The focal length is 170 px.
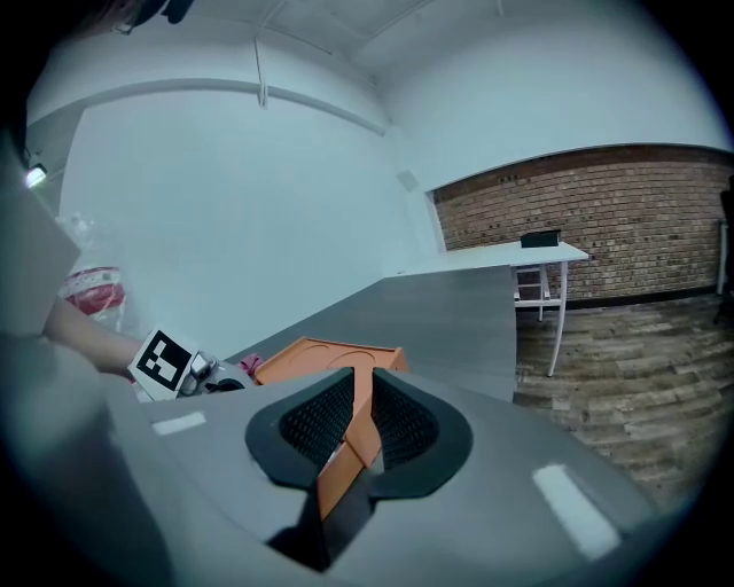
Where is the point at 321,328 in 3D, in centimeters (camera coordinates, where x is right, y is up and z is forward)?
(-16.4, -15.3, 61.6)

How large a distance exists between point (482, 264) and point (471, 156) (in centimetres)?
110.0

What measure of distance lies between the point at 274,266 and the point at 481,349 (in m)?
0.778

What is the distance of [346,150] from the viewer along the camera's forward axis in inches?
41.19

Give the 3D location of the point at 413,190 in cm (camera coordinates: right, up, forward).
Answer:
(45.9, 93.7, 152.8)

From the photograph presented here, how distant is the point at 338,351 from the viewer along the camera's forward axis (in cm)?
29.7

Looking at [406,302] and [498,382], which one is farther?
[406,302]

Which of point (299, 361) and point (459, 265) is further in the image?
point (459, 265)

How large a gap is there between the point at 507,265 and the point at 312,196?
1.045m

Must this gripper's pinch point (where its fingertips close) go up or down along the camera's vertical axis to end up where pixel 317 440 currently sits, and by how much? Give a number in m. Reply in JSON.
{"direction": "down", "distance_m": 0.021}

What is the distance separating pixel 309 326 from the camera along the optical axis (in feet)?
2.211

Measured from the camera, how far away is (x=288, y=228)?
75.4cm

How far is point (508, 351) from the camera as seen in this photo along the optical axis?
0.802 feet

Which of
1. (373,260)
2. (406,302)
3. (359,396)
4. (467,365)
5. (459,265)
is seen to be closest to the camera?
(359,396)

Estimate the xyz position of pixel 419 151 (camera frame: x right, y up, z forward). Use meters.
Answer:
(0.519, 1.326, 1.403)

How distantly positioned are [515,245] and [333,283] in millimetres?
1300

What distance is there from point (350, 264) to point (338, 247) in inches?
4.81

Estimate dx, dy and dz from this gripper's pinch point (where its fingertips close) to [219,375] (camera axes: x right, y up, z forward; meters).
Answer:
(-0.197, -0.070, 0.075)

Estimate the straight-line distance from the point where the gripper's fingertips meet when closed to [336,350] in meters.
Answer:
0.212

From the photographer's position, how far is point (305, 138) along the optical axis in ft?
2.676

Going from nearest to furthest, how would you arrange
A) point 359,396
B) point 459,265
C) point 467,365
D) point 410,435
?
point 410,435, point 359,396, point 467,365, point 459,265

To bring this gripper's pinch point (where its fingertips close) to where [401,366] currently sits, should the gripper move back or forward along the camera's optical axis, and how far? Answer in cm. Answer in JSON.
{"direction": "forward", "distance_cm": 12.2}

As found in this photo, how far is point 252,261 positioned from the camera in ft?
2.097

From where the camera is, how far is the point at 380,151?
1324mm

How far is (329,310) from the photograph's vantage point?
2.703 ft

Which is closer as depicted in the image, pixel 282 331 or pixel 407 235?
pixel 282 331

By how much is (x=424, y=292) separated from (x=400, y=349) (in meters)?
0.491
